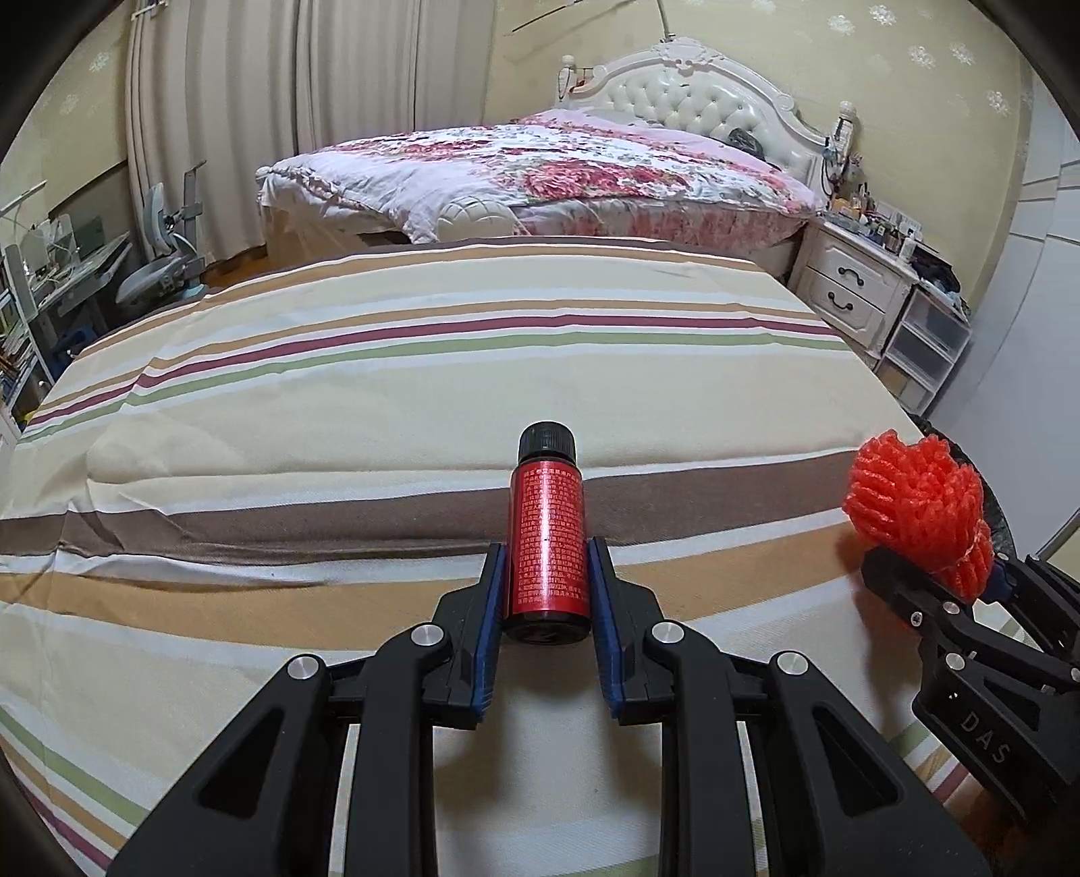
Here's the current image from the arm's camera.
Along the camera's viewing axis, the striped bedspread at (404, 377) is 7.7 inches out.
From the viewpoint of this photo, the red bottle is 4.3 inches away.
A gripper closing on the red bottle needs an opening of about 0.8 inches.
